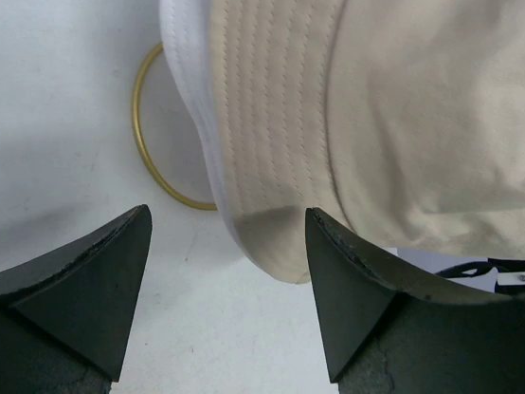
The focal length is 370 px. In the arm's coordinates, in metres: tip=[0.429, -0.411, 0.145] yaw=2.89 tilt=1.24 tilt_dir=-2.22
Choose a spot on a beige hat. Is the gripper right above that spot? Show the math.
Beige hat: pixel (379, 70)
Where the gripper would land: (92, 219)
Offset right in the image ≈ 0.006 m
Offset up in the image ≈ 0.045 m
Image right, in the arm's axes = (cos(yaw), sin(yaw)) = (cos(2.89), sin(2.89)) = (-0.969, 0.249)
Image up, in the arm's axes = (-sin(yaw), cos(yaw)) = (-0.249, -0.969)
Move = offset right * image right + offset up * image up = 0.006 * (-0.969, 0.249) + 0.045 * (-0.249, -0.969) = (-0.017, -0.042) m
Goal = tip + move = (0.429, -0.411) + (-0.017, -0.042) = (0.412, -0.453) m
Distance to move = sqrt((-0.017)^2 + (-0.042)^2) = 0.045 m
Lined up (within 0.02 m)? 0.045 >= 0.02, so no
